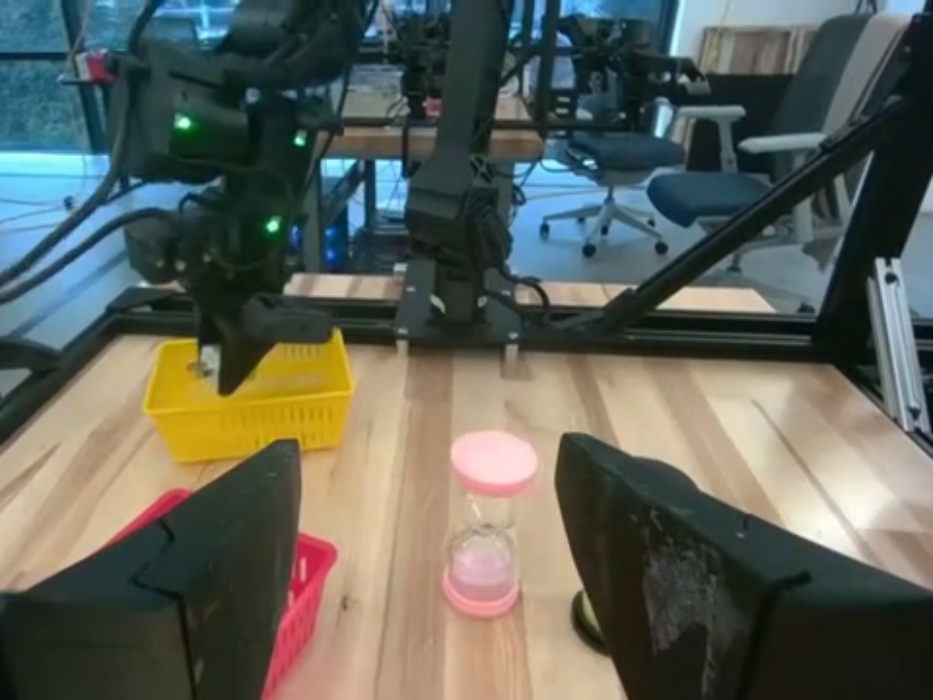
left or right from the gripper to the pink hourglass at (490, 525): right
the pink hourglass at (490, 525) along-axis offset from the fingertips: 19 cm
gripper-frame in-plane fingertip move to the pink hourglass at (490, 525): right: 5 cm, then down: 15 cm
